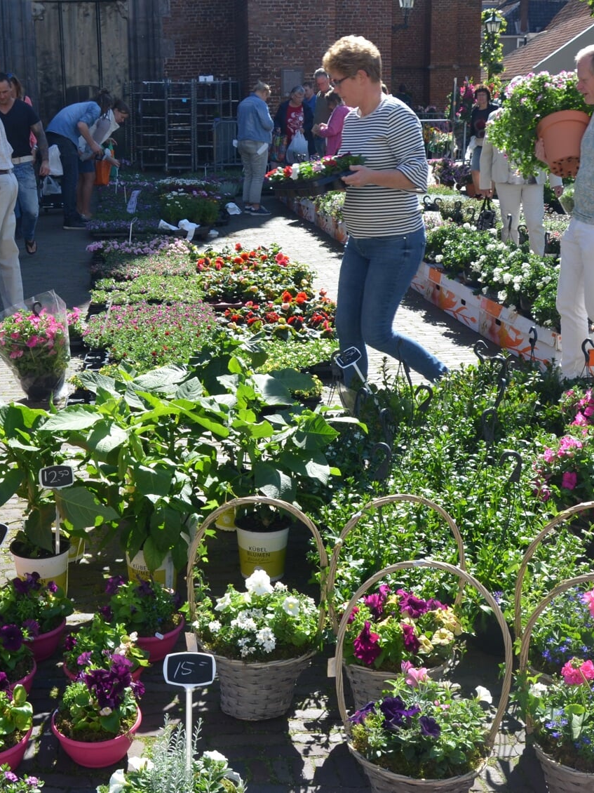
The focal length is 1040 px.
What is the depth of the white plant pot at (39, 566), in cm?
412.9
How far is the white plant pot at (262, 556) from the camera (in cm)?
425.0
